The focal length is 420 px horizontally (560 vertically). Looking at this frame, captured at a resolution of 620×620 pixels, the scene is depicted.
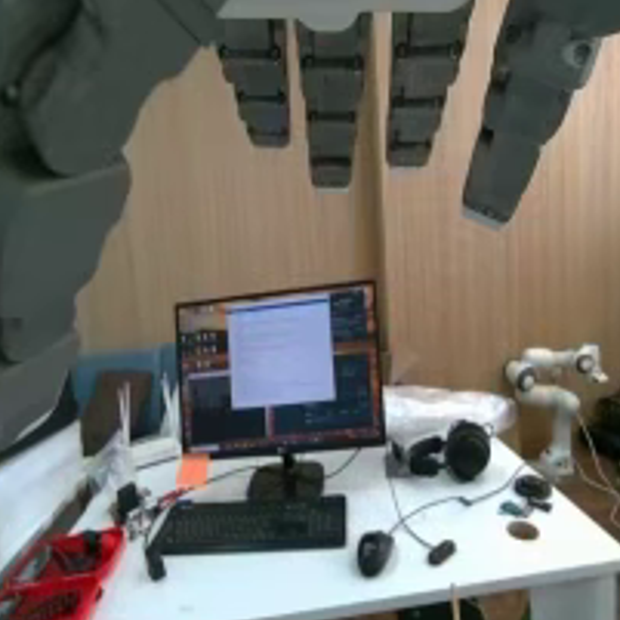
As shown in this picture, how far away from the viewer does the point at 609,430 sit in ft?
9.186

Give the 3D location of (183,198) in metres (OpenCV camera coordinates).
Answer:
(-0.816, -0.539, 2.714)

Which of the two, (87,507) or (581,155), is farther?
(581,155)

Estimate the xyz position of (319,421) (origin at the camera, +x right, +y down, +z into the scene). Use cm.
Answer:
(2.3, 21.6, 109.2)

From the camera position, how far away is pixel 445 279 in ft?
8.727

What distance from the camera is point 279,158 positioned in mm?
2738

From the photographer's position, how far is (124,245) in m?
2.712

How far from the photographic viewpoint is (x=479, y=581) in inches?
29.86

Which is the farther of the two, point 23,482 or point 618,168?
point 618,168

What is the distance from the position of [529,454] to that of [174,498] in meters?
2.538

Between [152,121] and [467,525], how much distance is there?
8.415ft

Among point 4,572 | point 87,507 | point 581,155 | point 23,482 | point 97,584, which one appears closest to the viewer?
point 97,584

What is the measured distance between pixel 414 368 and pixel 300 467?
64.89 inches

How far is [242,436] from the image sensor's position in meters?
1.109

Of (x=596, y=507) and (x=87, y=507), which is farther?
(x=596, y=507)

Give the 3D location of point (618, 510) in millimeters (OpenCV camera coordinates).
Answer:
(1556, 763, 2131)

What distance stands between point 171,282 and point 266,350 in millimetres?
1819

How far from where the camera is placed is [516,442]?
274.0cm

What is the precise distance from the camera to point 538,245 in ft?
9.036

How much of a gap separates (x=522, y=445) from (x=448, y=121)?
1.676 meters

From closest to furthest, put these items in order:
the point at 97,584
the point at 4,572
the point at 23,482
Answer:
the point at 97,584 → the point at 4,572 → the point at 23,482

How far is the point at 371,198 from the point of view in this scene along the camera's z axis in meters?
2.790

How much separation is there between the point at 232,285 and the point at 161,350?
21.28 inches
